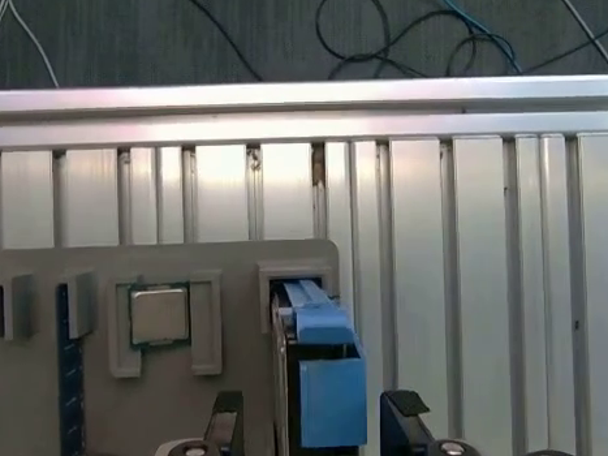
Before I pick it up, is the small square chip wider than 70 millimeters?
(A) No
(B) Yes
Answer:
A
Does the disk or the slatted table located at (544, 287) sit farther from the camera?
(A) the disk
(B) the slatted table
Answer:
B
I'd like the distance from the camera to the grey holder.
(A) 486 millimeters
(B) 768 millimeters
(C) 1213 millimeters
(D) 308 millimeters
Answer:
D
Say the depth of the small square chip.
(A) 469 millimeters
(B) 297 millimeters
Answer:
B
